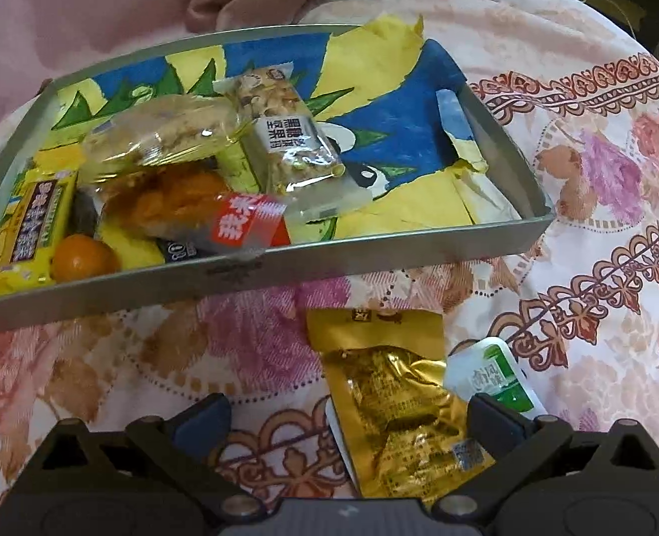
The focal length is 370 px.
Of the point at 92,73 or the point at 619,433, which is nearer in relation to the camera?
the point at 619,433

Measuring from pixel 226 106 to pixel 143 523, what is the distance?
179mm

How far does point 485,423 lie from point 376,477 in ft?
0.157

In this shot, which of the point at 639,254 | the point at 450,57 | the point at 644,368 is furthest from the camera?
the point at 450,57

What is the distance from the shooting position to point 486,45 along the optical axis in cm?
29.7

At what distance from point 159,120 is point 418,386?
0.177m

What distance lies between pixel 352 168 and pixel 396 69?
0.139 m

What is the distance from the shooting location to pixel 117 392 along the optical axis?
0.143 metres

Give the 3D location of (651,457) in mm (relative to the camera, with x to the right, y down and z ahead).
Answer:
(75, 42, 53)

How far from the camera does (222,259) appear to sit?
0.147m

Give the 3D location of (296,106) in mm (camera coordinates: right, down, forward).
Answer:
(-21, -98, 211)

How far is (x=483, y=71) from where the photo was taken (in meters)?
0.281

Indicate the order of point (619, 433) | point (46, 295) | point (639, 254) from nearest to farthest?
point (619, 433), point (46, 295), point (639, 254)

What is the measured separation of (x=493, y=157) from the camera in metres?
0.222

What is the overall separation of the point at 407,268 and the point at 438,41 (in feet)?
0.809

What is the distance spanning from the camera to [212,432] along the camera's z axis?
0.360ft

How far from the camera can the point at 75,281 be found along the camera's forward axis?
136 millimetres

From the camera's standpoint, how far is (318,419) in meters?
0.145

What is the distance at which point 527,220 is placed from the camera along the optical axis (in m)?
0.172

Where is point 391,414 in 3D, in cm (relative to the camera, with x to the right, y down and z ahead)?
(2.5, 5.9, 14.0)

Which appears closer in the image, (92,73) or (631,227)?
(631,227)

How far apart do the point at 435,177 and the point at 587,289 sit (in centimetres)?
12.9

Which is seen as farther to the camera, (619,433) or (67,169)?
(67,169)
